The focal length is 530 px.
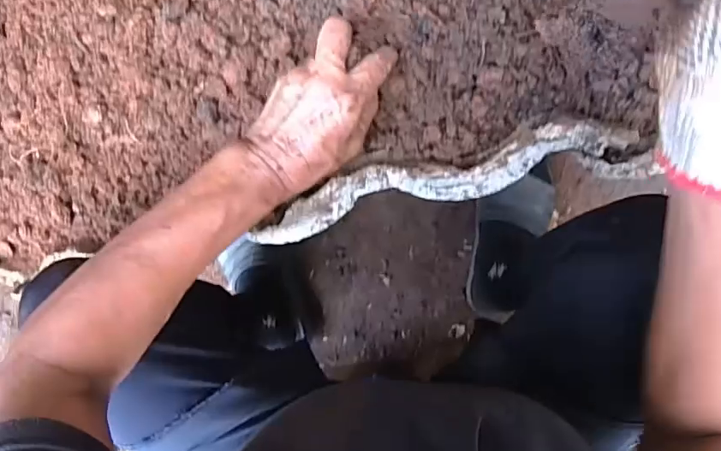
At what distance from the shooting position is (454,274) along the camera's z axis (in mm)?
760

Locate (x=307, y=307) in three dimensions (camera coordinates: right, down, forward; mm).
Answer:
(-79, 121, 775)

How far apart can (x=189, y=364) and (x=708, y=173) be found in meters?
0.392

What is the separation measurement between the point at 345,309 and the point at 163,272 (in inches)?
20.17

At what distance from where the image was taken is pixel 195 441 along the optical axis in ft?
1.261

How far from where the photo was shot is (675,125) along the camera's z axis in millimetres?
189

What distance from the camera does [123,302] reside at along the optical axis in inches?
11.40

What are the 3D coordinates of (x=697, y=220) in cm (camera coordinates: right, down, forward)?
(15.3, -0.6, 20.3)

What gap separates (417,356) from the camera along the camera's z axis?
768 mm

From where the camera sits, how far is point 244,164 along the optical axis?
0.353 m

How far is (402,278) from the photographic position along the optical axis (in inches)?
30.46

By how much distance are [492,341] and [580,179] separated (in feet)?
1.201

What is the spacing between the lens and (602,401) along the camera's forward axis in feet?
1.105

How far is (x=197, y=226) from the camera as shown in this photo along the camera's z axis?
321mm

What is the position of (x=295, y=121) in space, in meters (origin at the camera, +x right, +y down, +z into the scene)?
(-0.044, -0.072, 0.356)
